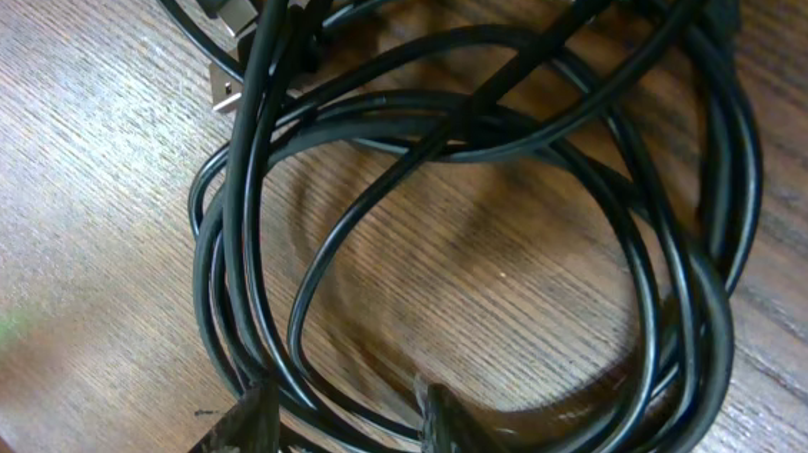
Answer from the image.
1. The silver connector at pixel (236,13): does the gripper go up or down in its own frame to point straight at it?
up
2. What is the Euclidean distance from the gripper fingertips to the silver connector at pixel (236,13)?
about 3.5 in
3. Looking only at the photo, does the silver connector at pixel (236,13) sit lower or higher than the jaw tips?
higher
